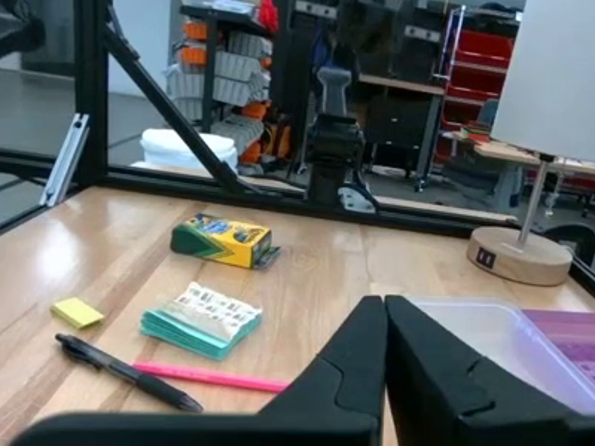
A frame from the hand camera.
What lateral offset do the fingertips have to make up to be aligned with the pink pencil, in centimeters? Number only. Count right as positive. -13.4
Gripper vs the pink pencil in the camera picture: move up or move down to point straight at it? down
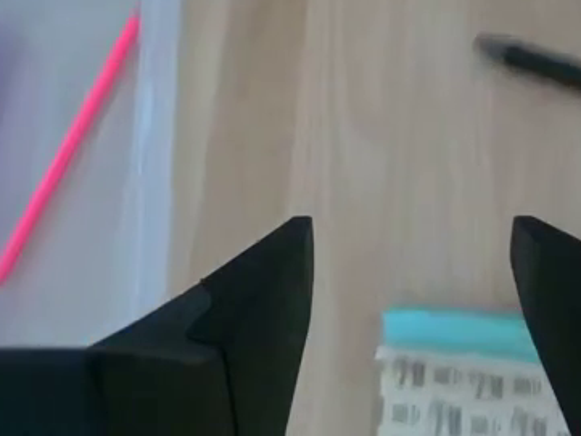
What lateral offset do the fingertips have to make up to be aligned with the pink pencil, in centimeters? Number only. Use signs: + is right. -15.5
